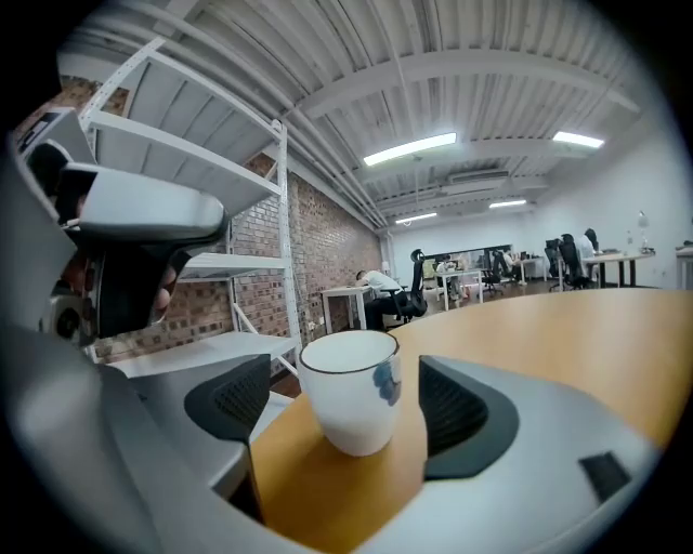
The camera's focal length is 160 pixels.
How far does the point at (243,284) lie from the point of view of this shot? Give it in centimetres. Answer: 118 centimetres
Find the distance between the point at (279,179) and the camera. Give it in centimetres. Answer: 83 centimetres
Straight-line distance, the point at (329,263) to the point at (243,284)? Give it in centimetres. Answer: 139 centimetres
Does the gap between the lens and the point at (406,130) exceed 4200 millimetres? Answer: no
